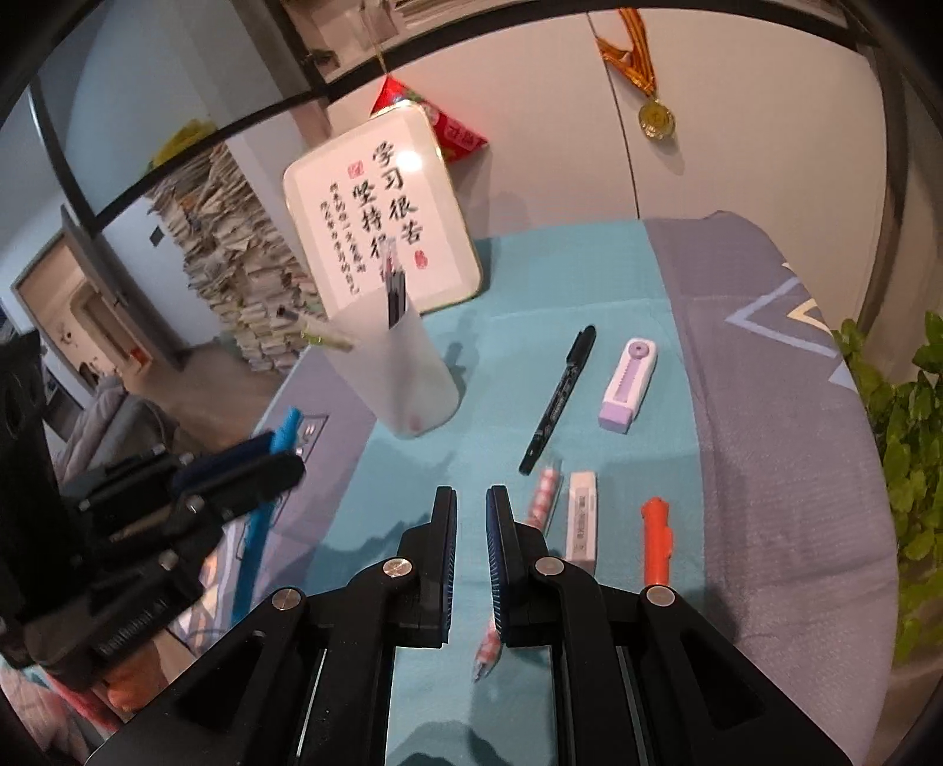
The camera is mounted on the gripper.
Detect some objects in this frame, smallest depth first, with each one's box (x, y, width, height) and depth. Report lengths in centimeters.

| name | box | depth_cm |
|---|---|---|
| orange highlighter | [641, 497, 32, 90] | 16.3 |
| white eraser | [566, 471, 31, 103] | 17.7 |
| pink pen | [473, 459, 88, 223] | 20.1 |
| purple white eraser | [598, 338, 59, 96] | 22.3 |
| white pen holder | [325, 288, 135, 150] | 23.7 |
| black pen | [519, 325, 77, 151] | 26.9 |
| white sign board | [284, 101, 198, 215] | 33.8 |
| gold medal | [638, 97, 38, 44] | 36.9 |

